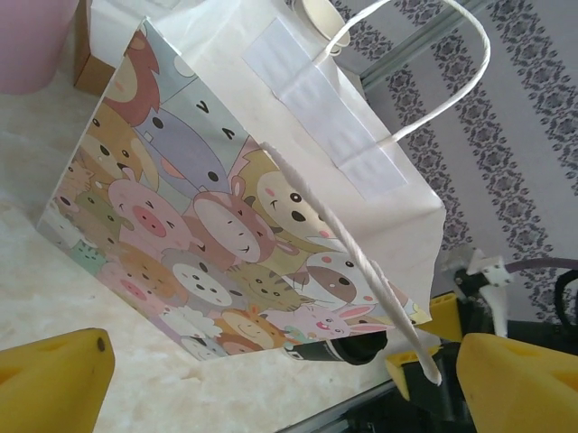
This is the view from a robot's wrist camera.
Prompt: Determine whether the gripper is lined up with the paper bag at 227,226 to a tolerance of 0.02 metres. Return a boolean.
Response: false

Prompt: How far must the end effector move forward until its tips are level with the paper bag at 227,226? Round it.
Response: about 0.11 metres

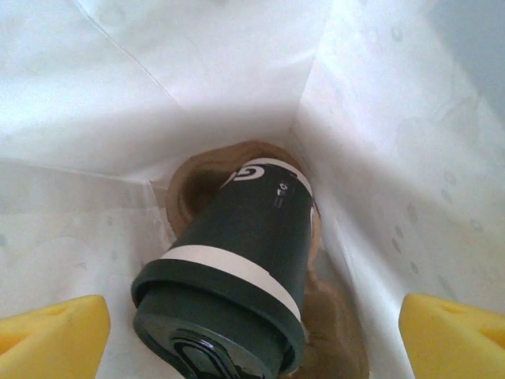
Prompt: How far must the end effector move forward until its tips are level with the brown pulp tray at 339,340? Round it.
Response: about 0.09 metres

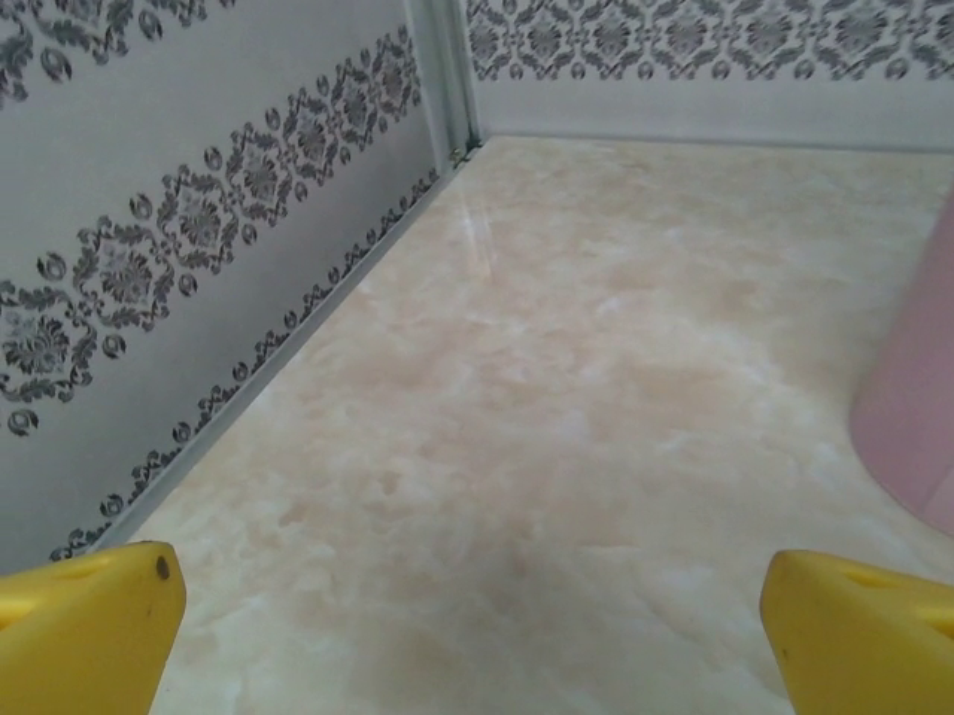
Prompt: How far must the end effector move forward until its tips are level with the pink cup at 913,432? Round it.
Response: about 0.12 metres

